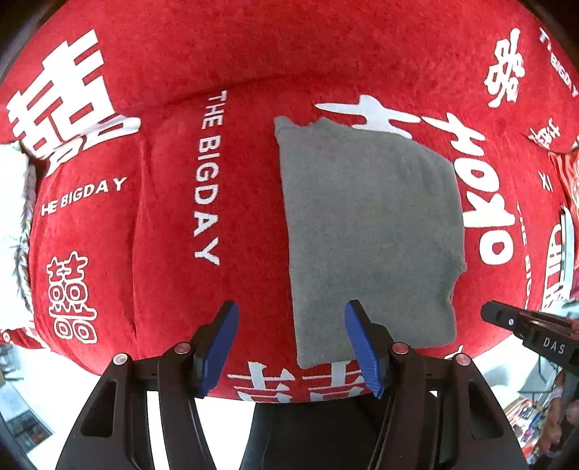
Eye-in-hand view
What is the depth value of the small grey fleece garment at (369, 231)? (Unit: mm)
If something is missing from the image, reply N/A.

211

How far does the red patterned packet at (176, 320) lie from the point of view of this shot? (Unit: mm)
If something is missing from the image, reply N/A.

N/A

